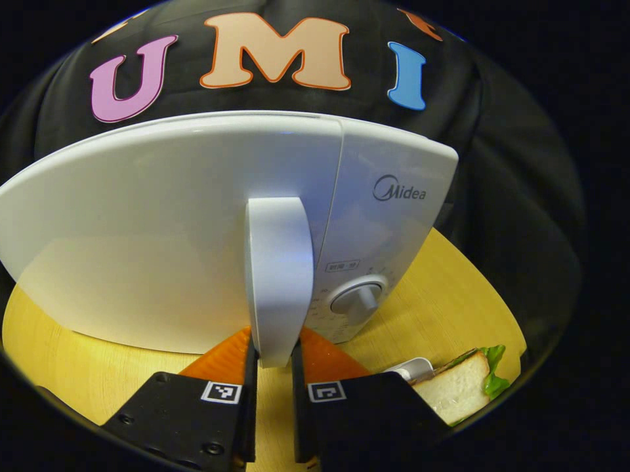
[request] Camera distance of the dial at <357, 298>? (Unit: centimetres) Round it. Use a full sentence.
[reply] From the viewpoint of this photo, the dial at <357, 298> is 13 cm away.
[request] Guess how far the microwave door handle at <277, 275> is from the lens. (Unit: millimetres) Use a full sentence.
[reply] Seen from the camera, the microwave door handle at <277, 275> lies at a depth of 66 mm.
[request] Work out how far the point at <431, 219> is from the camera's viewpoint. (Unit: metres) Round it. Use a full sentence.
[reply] The estimated depth of the point at <431, 219> from the camera is 0.11 m.
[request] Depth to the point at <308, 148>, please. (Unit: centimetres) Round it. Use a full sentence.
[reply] The point at <308, 148> lies at roughly 7 cm from the camera.
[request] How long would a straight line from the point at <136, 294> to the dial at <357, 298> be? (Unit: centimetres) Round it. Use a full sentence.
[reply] distance from the point at <136, 294> to the dial at <357, 298> is roughly 15 cm
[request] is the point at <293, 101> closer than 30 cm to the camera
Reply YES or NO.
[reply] NO
